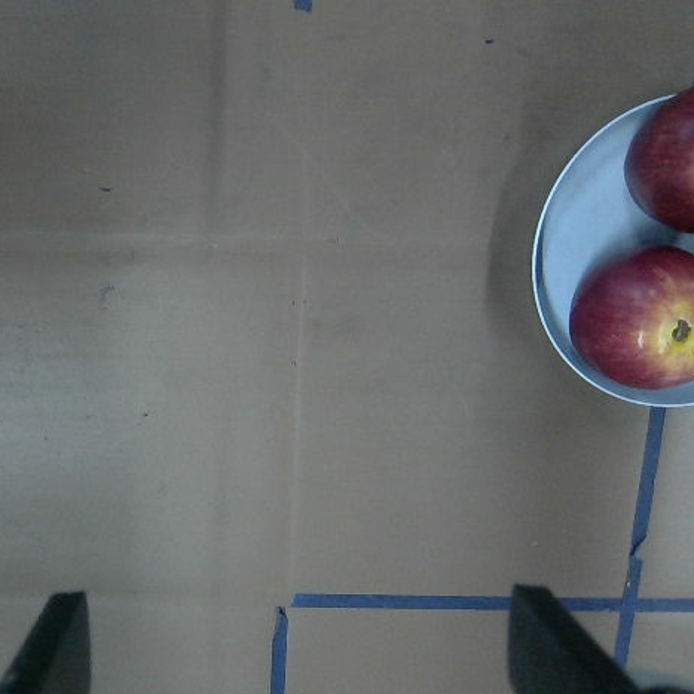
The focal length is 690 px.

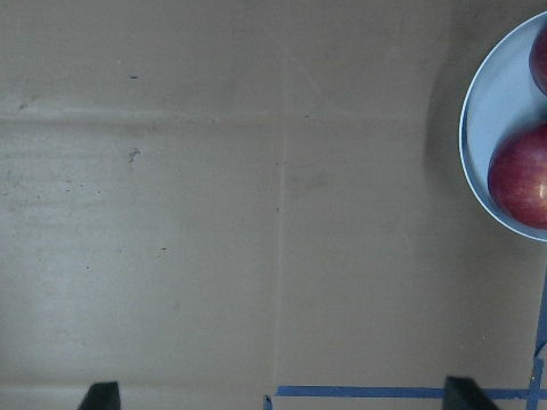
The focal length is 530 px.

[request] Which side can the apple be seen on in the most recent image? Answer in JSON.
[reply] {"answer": "right"}
